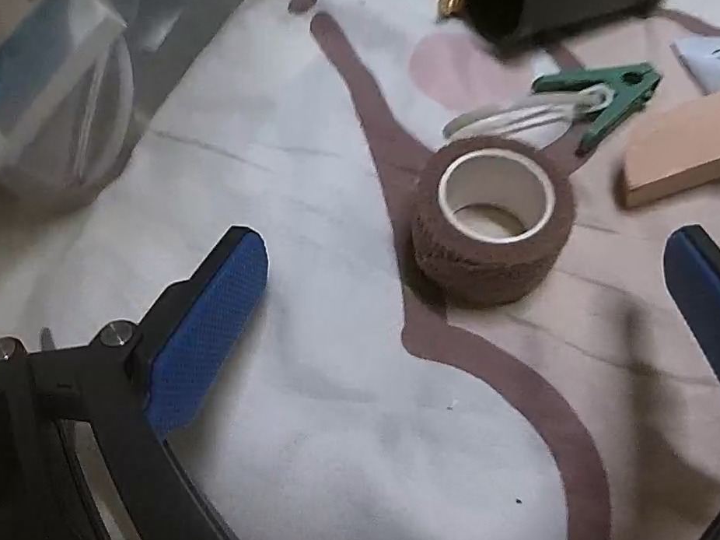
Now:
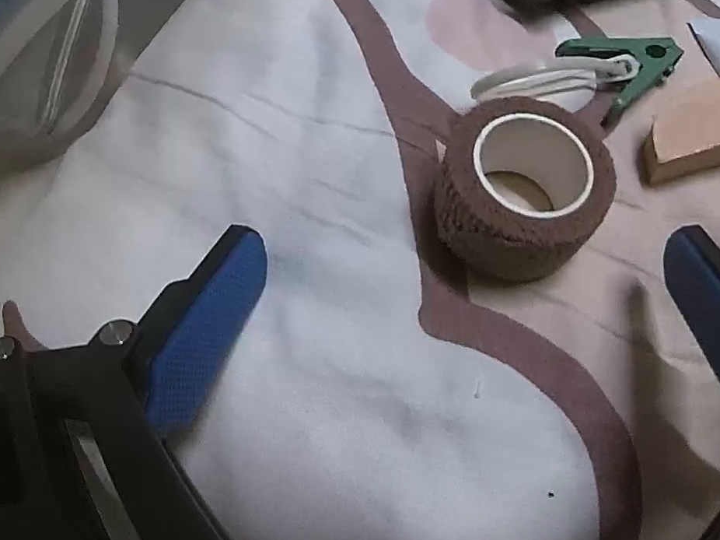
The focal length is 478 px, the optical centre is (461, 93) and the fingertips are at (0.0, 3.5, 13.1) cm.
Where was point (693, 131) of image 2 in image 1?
[664, 155]
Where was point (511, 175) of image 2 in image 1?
[484, 206]
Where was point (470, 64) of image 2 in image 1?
[447, 105]
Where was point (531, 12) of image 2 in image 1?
[511, 49]
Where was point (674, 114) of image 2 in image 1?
[646, 140]
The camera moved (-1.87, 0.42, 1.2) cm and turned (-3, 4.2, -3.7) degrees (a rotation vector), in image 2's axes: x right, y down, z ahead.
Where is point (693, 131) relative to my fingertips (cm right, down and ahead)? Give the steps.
Same point in image 1: (664, 155)
Lens distortion: large, but it has little effect on this depth
With the camera's turn undone = (664, 155) rotated by (3, -4.2, 3.7) degrees = (619, 140)
Parallax in x = 619 - 693 = -74 px
Pixels from centre = 619 - 461 = 158 px
Depth = (focal length * move right - pixels from centre * move ahead) / parallax = (478 * (-1.87) - 158 * 1.2) / (-74) = (-893.86 - 189.6) / (-74) = -1083.46 / (-74) = 14.6 cm
Right of the camera: about 7.8 cm
Down from the camera: about 1.3 cm
From the fingertips = (right, down, depth) - fingertips = (7.8, 1.3, 14.6) - (0.0, 3.5, 13.1) = (7.8, -2.2, 1.5) cm
Between the fingers? no
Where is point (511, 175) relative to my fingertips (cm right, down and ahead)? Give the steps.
Same point in image 1: (484, 206)
Lens distortion: small
With the camera's turn undone = (484, 206) rotated by (3, -4.2, 3.7) degrees = (442, 180)
Parallax in x = 442 - 511 = -69 px
Pixels from centre = 442 - 461 = -19 px
Depth = (focal length * move right - pixels from centre * move ahead) / parallax = (478 * (-1.87) - (-19) * 1.2) / (-69) = (-893.86 - (-22.8)) / (-69) = -871.06 / (-69) = 12.6 cm
Right of the camera = (x - centre x) * depth / focal length = (511 - 461) * 12.6 / 478 = 1.3 cm
Down from the camera = (y - centre y) * depth / focal length = (175 - 93) * 12.6 / 478 = 2.2 cm
From the fingertips = (right, down, depth) - fingertips = (1.3, 2.2, 12.6) - (0.0, 3.5, 13.1) = (1.3, -1.3, -0.5) cm
Between the fingers? maybe
